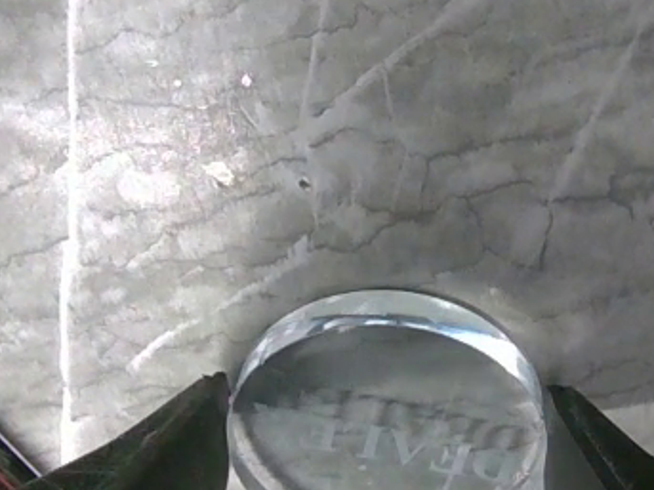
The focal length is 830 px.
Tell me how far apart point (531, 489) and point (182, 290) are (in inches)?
3.03

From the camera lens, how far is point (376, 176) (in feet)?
0.43

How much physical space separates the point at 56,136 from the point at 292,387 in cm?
5.9

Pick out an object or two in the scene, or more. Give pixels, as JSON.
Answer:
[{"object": "clear round button", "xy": [389, 395]}]

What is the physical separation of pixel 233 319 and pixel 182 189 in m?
0.03

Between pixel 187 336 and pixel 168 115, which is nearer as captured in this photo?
pixel 168 115

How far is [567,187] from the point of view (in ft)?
0.41

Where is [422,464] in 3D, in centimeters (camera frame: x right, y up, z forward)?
(1.9, -4.3, 15.8)

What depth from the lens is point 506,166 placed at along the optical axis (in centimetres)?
12.5

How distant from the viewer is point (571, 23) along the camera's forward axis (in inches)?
4.42

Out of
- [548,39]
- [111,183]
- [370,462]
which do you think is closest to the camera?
[548,39]

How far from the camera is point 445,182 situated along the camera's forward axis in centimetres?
12.8

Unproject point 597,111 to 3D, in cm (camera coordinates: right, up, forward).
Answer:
(3.9, 1.9, 11.8)

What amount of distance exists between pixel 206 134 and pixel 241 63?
0.51 inches

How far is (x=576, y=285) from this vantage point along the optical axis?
134 millimetres

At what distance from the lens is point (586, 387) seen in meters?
0.14

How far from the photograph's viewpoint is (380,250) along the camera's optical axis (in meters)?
0.14

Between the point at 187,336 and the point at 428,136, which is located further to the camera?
the point at 187,336
